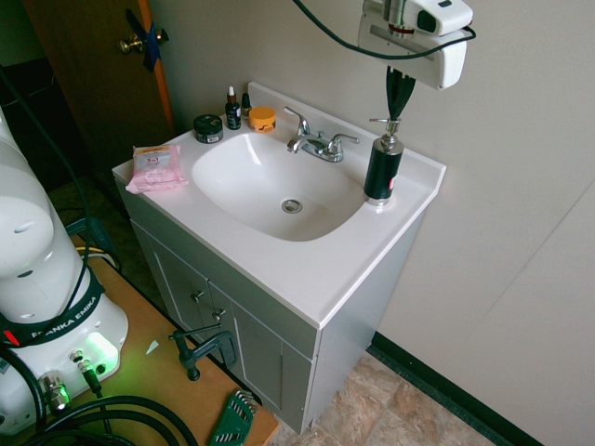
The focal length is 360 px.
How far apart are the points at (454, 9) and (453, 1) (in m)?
0.02
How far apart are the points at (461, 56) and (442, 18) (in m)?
0.07
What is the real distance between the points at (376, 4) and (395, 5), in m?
0.09
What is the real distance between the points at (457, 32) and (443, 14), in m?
0.04
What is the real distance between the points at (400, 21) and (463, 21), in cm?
8.4
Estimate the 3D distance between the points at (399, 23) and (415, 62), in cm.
6.1
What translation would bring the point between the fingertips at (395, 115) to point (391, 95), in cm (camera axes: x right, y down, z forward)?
-1.5, -2.7, -3.2
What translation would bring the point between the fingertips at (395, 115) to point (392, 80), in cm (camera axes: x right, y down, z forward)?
-1.8, -4.6, -5.0
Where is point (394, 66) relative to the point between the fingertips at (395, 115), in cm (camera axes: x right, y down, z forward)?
-2.0, -6.2, -6.8
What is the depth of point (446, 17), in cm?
47.8
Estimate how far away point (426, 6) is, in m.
0.49
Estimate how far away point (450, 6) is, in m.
0.49
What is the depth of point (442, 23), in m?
0.48
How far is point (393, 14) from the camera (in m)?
0.52
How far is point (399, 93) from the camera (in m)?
0.63
